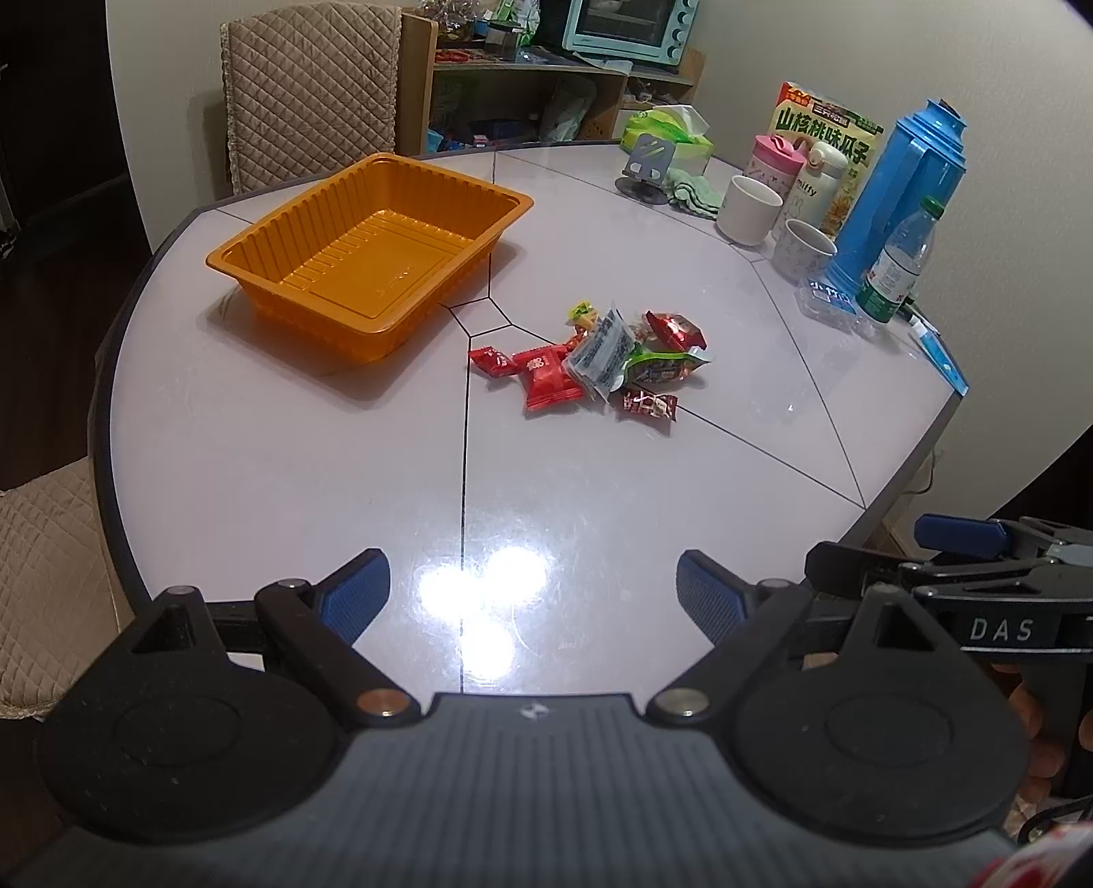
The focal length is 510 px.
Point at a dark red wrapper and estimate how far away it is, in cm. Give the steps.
Pixel: (673, 331)
Edges: (649, 311), (695, 346)
Apparent size = sqrt((695 - 649)^2 + (346 - 311)^2) = 58 px
True size ≈ 5.7 cm
Depth = focal length * true size / apparent size = 510 * 5.7 / 58 = 50.1 cm
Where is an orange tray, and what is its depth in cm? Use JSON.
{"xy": [354, 260], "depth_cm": 49.9}
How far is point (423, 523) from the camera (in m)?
0.35
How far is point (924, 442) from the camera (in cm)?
50.6
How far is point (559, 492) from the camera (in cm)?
38.0
